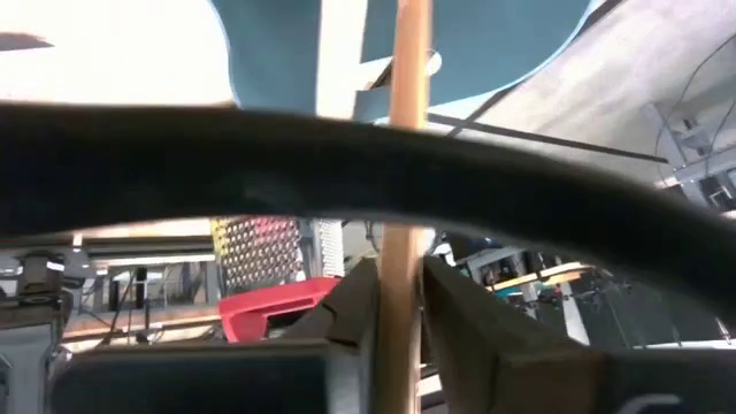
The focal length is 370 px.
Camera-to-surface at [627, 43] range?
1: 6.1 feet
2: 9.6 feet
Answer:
1
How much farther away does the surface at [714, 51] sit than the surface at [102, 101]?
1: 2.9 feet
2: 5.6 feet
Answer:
2
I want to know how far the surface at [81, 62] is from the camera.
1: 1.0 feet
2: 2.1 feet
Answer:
1
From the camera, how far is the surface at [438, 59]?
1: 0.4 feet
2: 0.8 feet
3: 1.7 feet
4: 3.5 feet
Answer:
2
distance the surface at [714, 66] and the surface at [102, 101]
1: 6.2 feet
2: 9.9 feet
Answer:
2
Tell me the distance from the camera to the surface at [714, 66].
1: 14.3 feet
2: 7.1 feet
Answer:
2
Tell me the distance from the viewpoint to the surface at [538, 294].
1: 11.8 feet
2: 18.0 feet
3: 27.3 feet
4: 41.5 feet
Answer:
1
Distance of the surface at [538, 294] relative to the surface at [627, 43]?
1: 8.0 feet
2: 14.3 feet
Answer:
1
